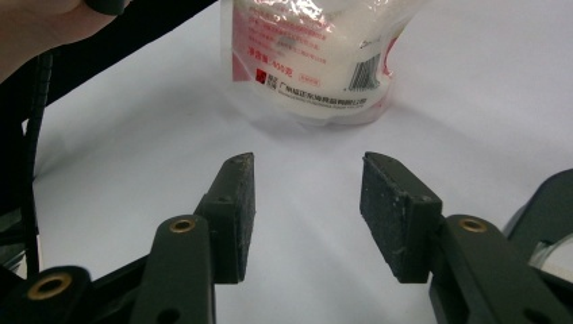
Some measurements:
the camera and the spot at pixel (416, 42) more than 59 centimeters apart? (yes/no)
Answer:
No.
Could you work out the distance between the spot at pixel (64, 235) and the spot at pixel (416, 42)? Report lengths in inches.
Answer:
13.2 inches.
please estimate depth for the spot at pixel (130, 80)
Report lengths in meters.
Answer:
0.345 meters.
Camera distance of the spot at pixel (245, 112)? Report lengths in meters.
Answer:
0.259 meters.
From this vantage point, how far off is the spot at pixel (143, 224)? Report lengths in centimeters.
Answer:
22.0 centimeters.
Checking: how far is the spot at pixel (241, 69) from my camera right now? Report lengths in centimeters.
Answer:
21.2 centimeters.
